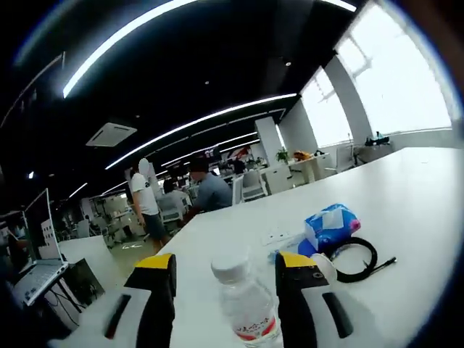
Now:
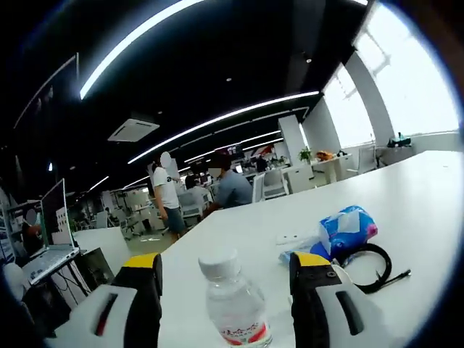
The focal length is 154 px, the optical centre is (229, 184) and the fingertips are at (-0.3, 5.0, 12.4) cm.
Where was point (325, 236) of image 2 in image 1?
[311, 233]
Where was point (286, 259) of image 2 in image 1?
[274, 259]
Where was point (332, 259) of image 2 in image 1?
[320, 253]
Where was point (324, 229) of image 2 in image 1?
[310, 227]
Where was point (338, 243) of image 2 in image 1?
[325, 238]
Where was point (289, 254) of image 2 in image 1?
[276, 253]
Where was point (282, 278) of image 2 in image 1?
[274, 275]
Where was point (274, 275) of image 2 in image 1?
[263, 274]
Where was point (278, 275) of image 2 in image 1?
[270, 273]
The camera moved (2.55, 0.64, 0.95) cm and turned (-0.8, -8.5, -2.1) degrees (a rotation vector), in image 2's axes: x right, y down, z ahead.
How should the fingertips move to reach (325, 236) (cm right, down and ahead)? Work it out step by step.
Match in image 1: (311, 233)
Lens distortion: too large to triangulate
Depth by eye ≈ 27.3 cm
Right of the camera ≈ 21.0 cm
Down from the camera ≈ 11.4 cm
Offset = (right, down, depth) − fingertips = (21.0, 11.4, 27.3) − (-0.3, 5.0, 12.4) = (21.3, 6.4, 14.9) cm
Between the fingers? no
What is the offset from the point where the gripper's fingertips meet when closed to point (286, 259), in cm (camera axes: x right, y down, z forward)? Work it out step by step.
Match in image 1: (274, 259)
Lens distortion: too large to triangulate
Depth by eye ≈ 29.8 cm
Right of the camera ≈ 12.8 cm
Down from the camera ≈ 17.0 cm
Offset = (right, down, depth) − fingertips = (12.8, 17.0, 29.8) − (-0.3, 5.0, 12.4) = (13.1, 12.0, 17.4) cm
Between the fingers? no
